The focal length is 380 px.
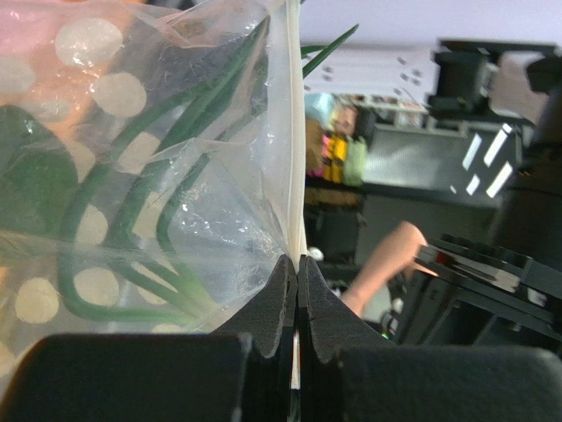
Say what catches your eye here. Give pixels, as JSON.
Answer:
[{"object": "zip-top bag", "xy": [210, 229]}, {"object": "spring onion", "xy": [122, 312]}]

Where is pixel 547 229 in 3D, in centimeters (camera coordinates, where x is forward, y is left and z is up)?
(16.5, -12.1, -0.8)

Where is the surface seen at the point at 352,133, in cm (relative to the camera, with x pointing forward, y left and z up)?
(439.5, -84.0, 90.1)

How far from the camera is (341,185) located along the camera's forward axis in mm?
4462

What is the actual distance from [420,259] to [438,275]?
0.92 inches

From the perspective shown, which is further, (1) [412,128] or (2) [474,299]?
(1) [412,128]

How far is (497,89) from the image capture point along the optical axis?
404mm

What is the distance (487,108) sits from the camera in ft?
1.431

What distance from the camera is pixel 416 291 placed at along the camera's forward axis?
19.2 centimetres

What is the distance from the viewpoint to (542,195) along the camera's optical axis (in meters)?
0.170

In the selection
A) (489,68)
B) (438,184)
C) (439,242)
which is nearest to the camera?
(439,242)

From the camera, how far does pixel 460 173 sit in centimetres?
432.9

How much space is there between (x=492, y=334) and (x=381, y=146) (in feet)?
15.100

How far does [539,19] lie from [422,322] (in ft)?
2.368

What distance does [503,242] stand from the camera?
17.8 centimetres

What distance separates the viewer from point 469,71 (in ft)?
1.390

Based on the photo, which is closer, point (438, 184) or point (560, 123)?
point (560, 123)

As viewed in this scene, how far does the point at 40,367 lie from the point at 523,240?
0.192 meters
